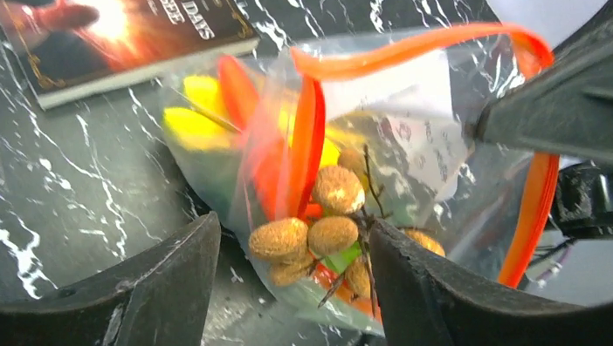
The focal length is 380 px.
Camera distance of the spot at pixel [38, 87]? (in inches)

11.5

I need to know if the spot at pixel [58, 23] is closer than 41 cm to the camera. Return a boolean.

True

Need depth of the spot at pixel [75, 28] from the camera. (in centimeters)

31.9

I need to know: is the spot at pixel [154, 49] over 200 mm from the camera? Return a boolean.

True

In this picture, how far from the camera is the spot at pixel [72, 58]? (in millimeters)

309

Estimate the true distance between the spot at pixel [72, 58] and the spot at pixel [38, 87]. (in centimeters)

3.7

